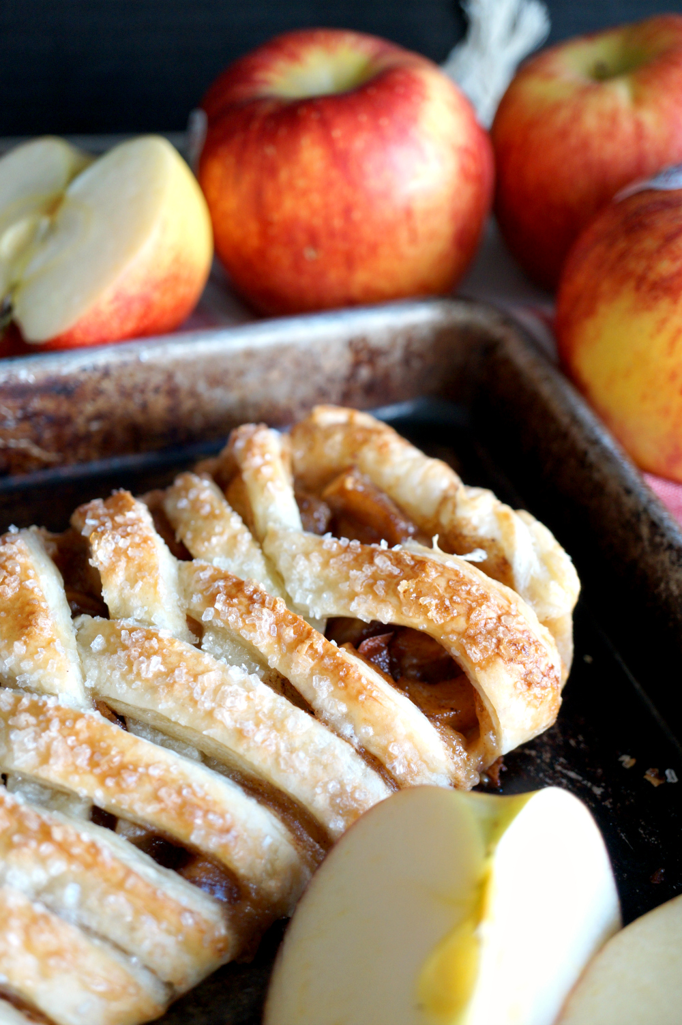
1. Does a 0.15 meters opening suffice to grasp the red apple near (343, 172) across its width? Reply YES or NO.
YES
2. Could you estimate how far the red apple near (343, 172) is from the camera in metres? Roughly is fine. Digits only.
0.33
